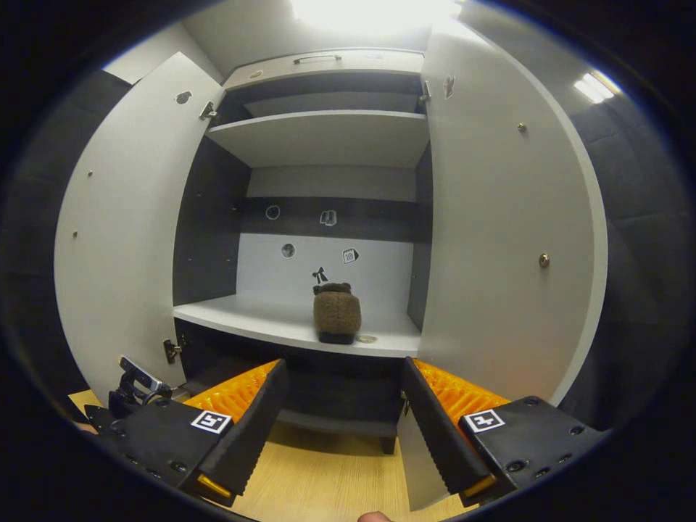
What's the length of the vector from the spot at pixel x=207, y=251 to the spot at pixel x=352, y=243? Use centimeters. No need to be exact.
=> about 37 cm
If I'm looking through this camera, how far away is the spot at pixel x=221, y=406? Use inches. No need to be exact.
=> about 3 in
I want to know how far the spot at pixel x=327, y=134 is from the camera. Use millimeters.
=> about 433 mm
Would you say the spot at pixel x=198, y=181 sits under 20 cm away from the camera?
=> no
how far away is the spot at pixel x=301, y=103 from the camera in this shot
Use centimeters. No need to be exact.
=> about 48 cm
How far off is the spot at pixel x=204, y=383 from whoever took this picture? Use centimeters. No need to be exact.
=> about 37 cm
